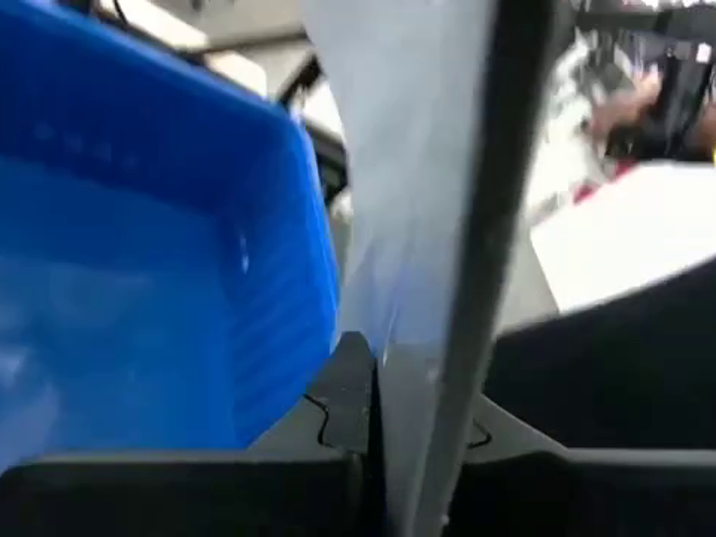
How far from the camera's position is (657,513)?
0.121 ft

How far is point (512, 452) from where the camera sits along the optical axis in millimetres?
57

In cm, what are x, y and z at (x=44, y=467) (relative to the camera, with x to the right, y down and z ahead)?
(-2.2, 1.4, 3.3)

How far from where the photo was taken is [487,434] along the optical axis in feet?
0.206

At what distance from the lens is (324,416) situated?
2.60 inches

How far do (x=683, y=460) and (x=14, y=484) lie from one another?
0.048 m

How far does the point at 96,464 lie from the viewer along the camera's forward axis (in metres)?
0.033

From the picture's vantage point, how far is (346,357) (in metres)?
0.089

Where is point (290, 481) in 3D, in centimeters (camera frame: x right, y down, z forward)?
(-0.5, 1.5, 3.4)

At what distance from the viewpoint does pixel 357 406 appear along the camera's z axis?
69 millimetres

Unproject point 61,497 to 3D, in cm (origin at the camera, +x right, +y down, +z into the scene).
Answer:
(-2.1, 1.6, 3.3)

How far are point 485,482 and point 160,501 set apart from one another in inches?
1.30

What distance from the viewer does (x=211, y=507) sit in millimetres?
34

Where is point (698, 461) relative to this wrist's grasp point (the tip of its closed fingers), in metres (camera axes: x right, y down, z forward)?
(0.021, -0.006, -0.074)

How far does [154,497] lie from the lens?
34mm
